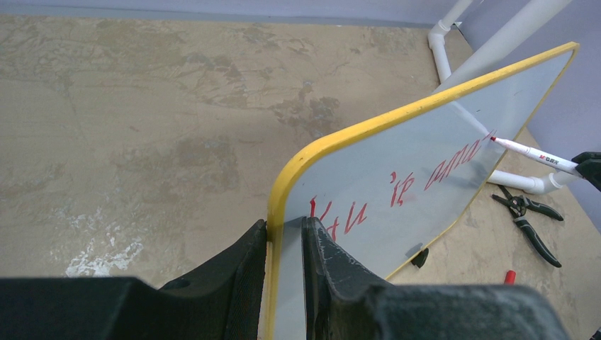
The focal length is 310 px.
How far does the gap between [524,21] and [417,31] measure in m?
0.49

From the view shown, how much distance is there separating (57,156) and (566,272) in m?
0.81

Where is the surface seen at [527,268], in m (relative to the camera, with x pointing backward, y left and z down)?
(-0.520, -0.384, 0.166)

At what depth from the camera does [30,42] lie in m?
0.37

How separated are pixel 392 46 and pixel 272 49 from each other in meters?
0.29

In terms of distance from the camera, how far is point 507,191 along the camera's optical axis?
0.58 m

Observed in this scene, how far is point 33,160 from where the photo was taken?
0.32 m

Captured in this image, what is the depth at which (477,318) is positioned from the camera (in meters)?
0.03

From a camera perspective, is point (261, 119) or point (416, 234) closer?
point (416, 234)

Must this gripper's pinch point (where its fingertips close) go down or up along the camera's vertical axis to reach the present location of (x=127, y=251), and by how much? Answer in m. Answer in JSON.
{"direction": "down", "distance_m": 0.058}

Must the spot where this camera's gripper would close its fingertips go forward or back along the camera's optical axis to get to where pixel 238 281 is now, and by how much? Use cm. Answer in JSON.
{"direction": "back", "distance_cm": 7.5}

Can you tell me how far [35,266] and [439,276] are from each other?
0.48m

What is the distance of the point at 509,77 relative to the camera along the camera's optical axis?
22.0cm

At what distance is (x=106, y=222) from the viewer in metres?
0.32

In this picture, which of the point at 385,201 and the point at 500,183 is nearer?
the point at 385,201

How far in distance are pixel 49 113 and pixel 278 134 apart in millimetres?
275

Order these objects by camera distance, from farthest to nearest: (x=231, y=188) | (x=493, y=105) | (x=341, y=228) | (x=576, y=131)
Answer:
(x=576, y=131) → (x=231, y=188) → (x=493, y=105) → (x=341, y=228)

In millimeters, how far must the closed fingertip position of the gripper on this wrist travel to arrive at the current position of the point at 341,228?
52

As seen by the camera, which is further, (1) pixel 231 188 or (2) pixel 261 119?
(2) pixel 261 119

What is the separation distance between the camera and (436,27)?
697 millimetres

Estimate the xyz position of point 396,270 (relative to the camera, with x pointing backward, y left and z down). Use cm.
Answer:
(-39.6, -11.9, 12.8)

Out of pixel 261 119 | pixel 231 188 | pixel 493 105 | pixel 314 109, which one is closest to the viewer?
pixel 493 105

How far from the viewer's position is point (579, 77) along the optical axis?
0.66 m

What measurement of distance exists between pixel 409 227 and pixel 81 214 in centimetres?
33.6

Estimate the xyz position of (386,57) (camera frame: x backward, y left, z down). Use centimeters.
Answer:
(-63.6, -17.0, -24.1)

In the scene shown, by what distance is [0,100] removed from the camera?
1.092ft

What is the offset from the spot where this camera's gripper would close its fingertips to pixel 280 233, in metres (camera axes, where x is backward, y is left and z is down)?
(0.004, 0.004, 0.004)
